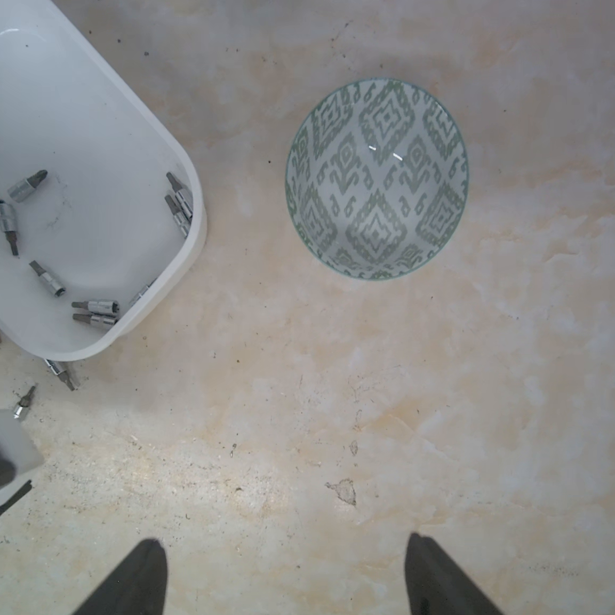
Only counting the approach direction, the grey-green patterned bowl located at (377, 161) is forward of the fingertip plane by 23.8 centimeters.
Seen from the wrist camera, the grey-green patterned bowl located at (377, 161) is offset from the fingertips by 6.6 centimeters right.
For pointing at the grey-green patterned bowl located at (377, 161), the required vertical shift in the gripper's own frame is up.
